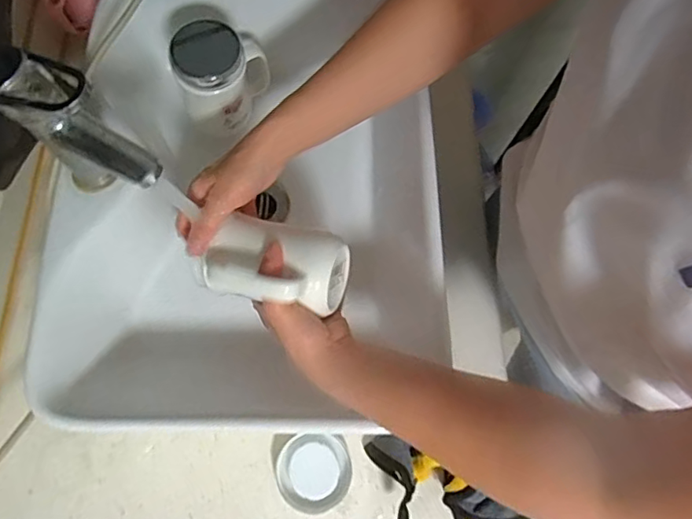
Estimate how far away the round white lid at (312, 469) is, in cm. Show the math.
Endpoints: (312, 433), (312, 514)
Physical size ≈ 8.3 cm
Size in the image = 514 - 433 = 81 px
Focal length ≈ 530 px
Distance from the camera = focal length · physical size / size in the image = 530 · 8.3 / 81 = 54.3 cm
